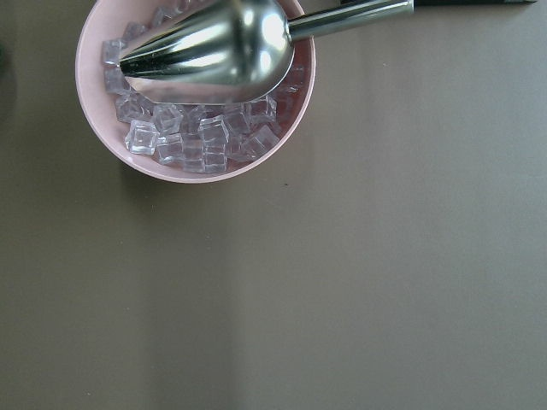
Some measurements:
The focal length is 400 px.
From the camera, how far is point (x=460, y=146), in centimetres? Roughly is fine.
Approximately 42 cm.
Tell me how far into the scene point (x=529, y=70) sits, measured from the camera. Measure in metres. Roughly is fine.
About 0.42 m.
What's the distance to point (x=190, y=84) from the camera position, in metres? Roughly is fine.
It's roughly 0.34 m from the lens.
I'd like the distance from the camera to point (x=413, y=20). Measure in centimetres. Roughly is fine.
Close to 43 cm.
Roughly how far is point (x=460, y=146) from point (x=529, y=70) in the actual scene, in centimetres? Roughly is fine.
About 11 cm.
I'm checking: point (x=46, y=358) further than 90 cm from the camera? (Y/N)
N
